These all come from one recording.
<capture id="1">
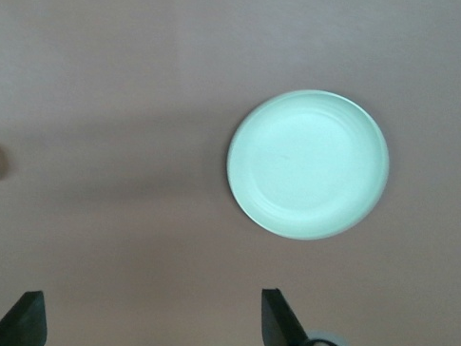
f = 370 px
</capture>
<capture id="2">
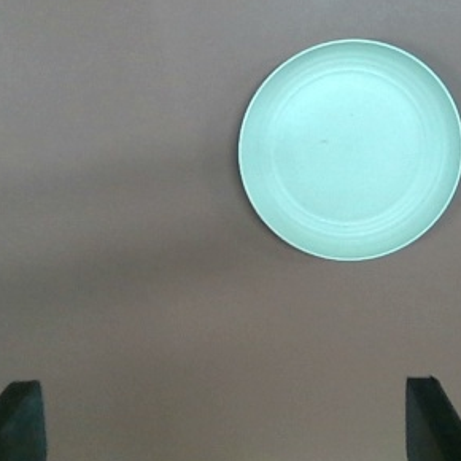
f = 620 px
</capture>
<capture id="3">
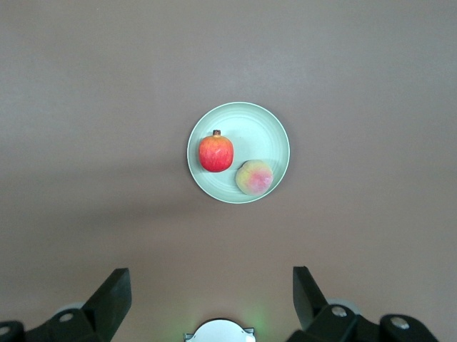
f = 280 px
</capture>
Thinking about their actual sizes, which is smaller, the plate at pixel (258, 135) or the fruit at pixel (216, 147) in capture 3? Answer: fruit
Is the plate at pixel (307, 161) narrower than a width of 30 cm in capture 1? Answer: yes
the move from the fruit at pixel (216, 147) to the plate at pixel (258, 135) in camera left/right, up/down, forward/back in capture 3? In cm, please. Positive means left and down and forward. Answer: -8.9, -3.4, +7.6
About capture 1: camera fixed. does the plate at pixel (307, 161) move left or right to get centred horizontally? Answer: left
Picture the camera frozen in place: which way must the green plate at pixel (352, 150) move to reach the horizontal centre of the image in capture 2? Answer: left
